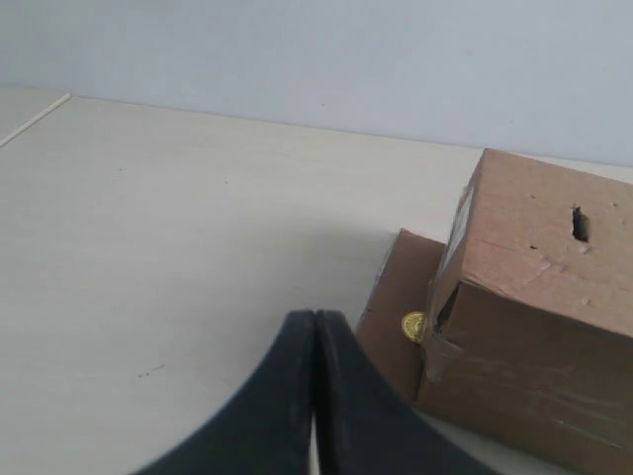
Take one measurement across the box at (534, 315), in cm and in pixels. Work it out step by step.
Real size ≈ 21.5 cm
Edge pixels: (523, 449), (548, 164)
Apparent size = √((548 - 523)² + (449 - 164)²) = 286 px
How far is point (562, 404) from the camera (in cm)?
27.6
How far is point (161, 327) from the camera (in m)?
0.36
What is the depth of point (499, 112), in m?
0.66
